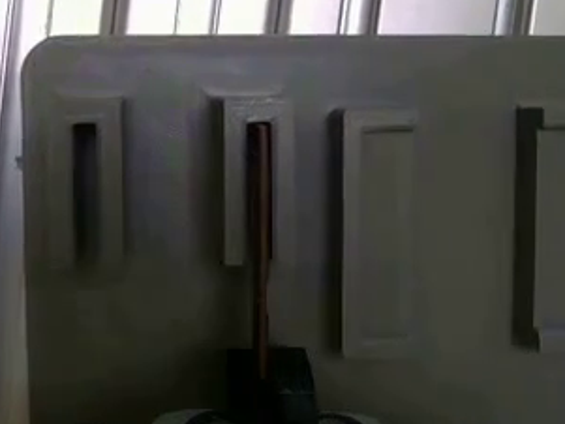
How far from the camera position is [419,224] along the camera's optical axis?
18.3 cm

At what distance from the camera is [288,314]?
6.92 inches

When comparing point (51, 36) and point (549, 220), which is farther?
point (549, 220)

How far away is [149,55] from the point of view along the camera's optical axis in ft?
0.539

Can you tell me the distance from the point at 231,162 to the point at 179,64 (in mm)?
26

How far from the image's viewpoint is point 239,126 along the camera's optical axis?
0.162 metres

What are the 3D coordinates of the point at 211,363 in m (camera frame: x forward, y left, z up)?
(0.176, 0.017, -0.035)

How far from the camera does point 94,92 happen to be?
161 mm

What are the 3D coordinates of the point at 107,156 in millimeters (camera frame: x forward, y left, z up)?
(161, 39, 12)

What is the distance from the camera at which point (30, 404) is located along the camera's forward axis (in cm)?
17.2

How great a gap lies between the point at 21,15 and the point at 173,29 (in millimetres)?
36

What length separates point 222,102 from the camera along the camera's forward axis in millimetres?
165

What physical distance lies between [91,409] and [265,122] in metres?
0.079

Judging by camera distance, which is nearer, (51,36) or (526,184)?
(51,36)

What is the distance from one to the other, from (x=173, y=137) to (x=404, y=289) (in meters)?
0.065

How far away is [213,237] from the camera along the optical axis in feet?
0.552

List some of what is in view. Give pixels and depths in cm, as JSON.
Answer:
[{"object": "grey fixture", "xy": [440, 346], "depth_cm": 18.9}]
